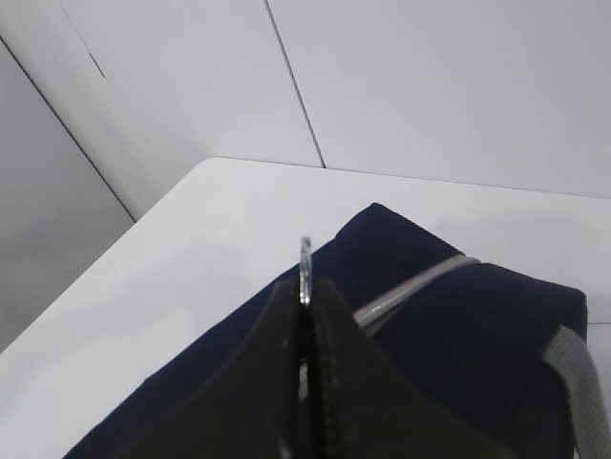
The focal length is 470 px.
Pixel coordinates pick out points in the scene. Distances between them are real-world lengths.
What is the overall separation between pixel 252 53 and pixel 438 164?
0.289 meters

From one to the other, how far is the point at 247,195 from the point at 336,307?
0.633m

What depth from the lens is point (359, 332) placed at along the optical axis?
0.091 metres

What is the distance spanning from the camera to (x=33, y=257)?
1.039m

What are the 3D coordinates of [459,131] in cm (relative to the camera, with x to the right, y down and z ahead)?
(17.5, -9.2, 54.0)

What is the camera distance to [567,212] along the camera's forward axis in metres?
0.496

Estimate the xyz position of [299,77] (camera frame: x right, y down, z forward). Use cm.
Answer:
(-1.1, -17.7, 62.0)

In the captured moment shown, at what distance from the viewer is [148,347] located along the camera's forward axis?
53.8 cm

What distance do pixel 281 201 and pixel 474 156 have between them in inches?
10.74

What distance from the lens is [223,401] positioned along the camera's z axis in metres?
0.069

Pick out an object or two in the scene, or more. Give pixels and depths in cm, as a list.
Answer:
- white wall (430, 86): 52.2 cm

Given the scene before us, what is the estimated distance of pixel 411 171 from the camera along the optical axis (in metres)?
0.622

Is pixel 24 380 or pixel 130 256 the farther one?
pixel 130 256

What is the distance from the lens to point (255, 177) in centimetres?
75.5

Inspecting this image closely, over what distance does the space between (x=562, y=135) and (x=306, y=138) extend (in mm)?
338

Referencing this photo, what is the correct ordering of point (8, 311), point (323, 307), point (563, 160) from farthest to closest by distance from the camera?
point (8, 311) > point (563, 160) > point (323, 307)

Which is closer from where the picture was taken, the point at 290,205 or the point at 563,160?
the point at 563,160

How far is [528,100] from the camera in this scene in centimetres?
47.3
